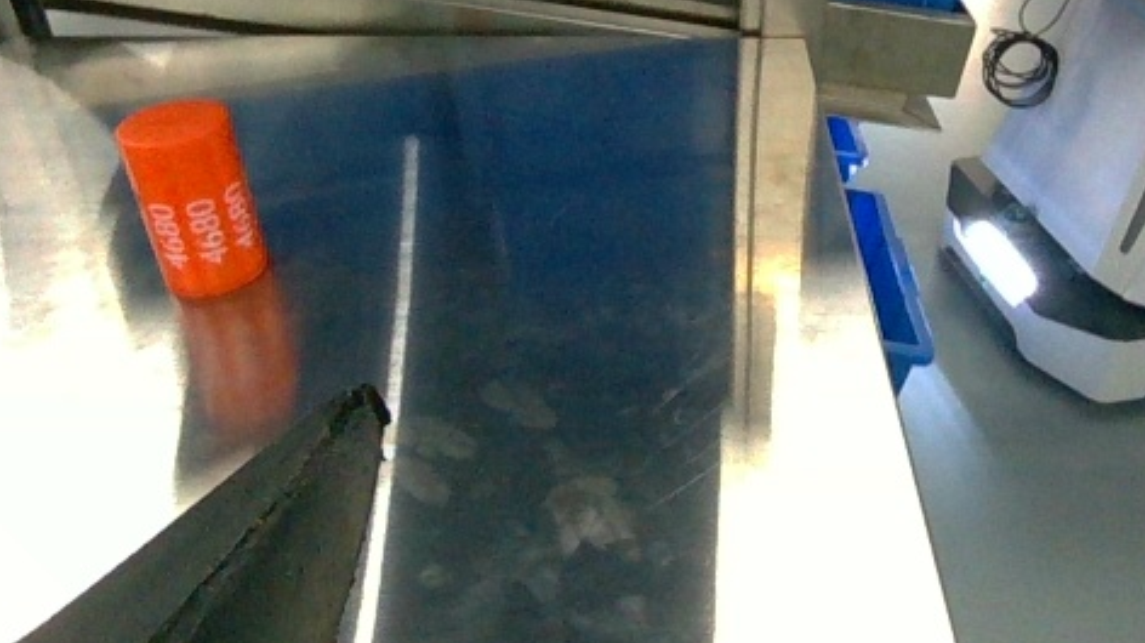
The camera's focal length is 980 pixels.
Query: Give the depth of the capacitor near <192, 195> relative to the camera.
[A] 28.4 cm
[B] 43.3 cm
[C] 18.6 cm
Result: [B]
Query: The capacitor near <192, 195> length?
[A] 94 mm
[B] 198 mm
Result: [A]
